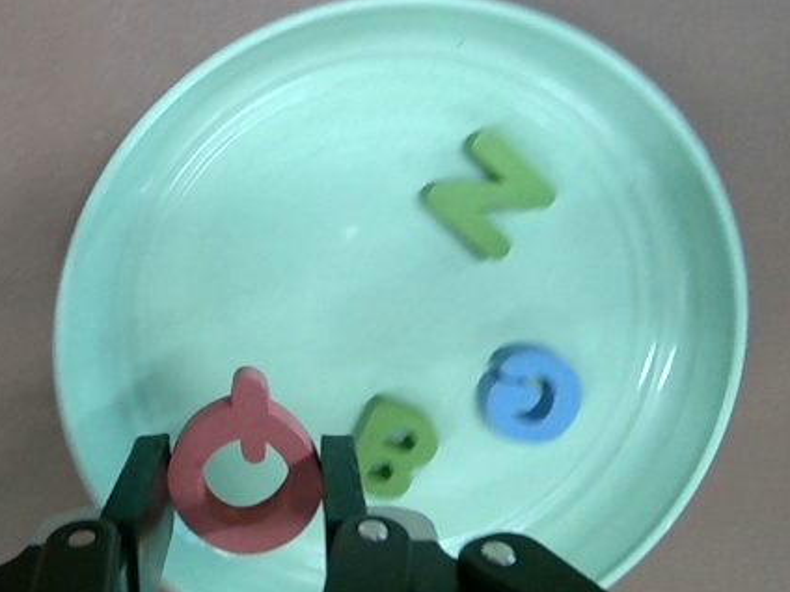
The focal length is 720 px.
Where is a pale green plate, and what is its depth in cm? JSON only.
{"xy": [250, 228], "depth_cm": 21.8}
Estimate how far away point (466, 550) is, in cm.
11.0
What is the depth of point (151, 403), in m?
0.219
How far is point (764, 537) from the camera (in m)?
0.248
